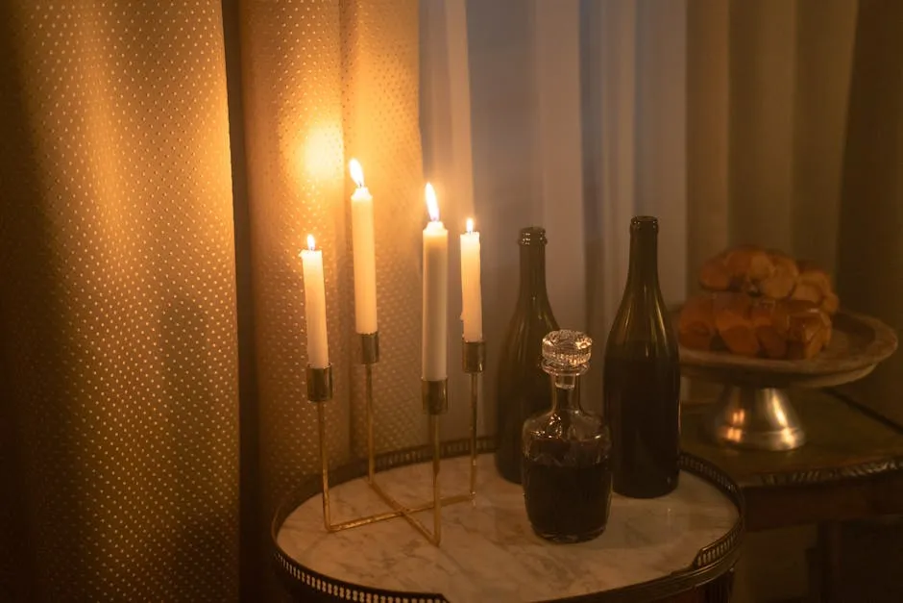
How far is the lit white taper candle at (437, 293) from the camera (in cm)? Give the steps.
Edge pixels: (433, 187), (432, 381)
True size: about 18.2 cm
Apparent size = sqrt((433 - 432)^2 + (381 - 187)^2) = 194 px
Focal length: about 1020 px
Depth = focal length * true size / apparent size = 1020 * 18.2 / 194 = 95.7 cm
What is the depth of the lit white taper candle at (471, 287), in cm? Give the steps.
Edge pixels: (469, 218), (472, 342)
True size: about 12.7 cm
Apparent size = sqrt((472 - 469)^2 + (342 - 218)^2) = 124 px
Depth = focal length * true size / apparent size = 1020 * 12.7 / 124 = 104.5 cm
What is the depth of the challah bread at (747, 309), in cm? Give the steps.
Edge pixels: (680, 309), (837, 308)
True size: about 19.1 cm
Apparent size = sqrt((837 - 680)^2 + (309 - 308)^2) = 157 px
Depth = focal length * true size / apparent size = 1020 * 19.1 / 157 = 124.1 cm
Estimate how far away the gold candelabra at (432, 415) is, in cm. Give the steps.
Edge pixels: (435, 380), (435, 546)
True size: about 17.0 cm
Apparent size = 546 - 380 = 166 px
Depth = focal length * true size / apparent size = 1020 * 17.0 / 166 = 104.5 cm
